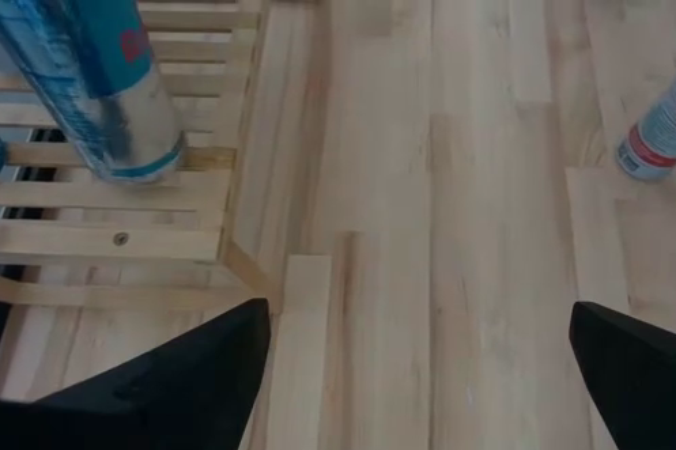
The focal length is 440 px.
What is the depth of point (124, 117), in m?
0.204
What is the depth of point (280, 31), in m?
0.506
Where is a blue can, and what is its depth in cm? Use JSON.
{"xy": [76, 41], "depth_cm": 16.9}
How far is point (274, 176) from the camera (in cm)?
44.3
